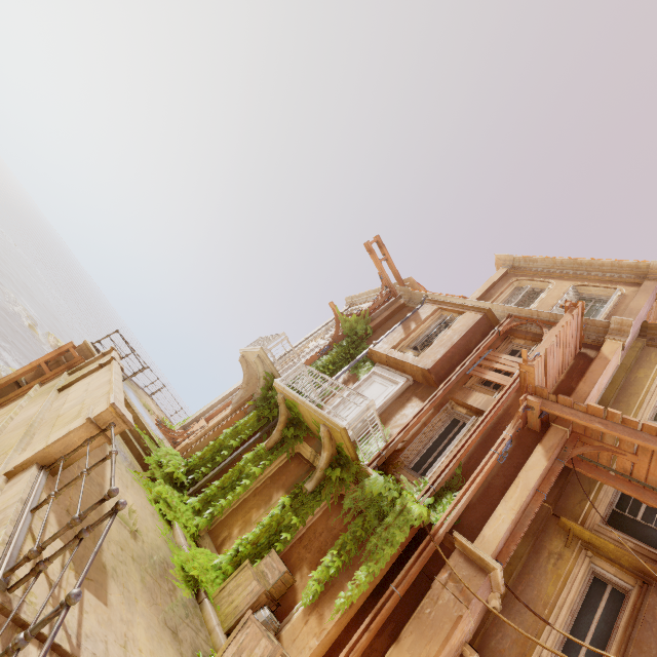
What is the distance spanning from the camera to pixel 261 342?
14688mm

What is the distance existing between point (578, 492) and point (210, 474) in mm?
10497

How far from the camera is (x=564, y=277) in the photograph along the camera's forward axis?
1370 centimetres

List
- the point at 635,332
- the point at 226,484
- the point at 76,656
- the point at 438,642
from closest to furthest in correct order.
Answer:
the point at 76,656
the point at 438,642
the point at 226,484
the point at 635,332

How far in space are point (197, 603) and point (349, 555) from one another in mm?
3204

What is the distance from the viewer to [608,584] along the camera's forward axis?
7.32 metres

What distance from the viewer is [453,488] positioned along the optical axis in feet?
26.5

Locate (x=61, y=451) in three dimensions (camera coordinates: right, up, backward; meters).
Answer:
(-3.97, -1.82, -4.88)

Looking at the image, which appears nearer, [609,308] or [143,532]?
[143,532]

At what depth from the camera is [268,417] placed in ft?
39.4

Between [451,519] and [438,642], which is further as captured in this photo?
[451,519]

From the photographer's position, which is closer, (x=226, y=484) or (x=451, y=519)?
(x=451, y=519)

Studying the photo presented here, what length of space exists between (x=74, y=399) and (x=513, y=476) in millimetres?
10297

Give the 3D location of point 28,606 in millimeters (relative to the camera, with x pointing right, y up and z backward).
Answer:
(-2715, -2511, -2971)

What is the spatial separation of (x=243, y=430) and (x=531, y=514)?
28.6 ft

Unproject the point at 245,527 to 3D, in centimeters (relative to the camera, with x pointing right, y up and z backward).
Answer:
(-227, -547, -904)

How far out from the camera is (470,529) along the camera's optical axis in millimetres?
7285

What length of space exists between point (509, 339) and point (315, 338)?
1033 cm

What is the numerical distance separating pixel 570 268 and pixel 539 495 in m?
10.4

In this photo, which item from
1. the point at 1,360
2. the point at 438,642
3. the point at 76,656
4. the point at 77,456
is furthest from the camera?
the point at 1,360

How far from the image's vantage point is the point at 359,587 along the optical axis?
6461mm

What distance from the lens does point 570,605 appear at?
7.14m

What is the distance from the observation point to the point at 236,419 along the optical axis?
12.5m
